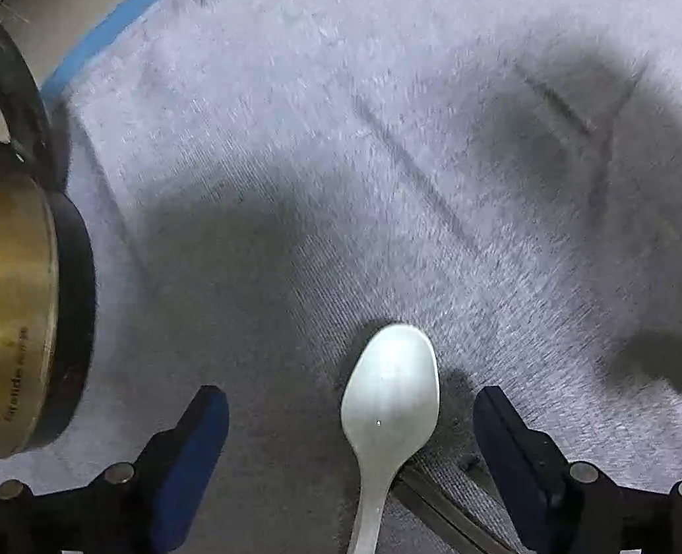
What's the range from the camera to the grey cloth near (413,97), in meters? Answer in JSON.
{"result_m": 0.135}
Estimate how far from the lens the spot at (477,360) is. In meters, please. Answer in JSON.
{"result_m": 0.115}
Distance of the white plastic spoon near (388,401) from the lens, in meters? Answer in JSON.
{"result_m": 0.116}
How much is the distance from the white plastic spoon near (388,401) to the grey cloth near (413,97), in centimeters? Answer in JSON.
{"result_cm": 10.4}
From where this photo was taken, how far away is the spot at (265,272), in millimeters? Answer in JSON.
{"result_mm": 135}
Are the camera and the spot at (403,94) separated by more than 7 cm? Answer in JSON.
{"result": true}
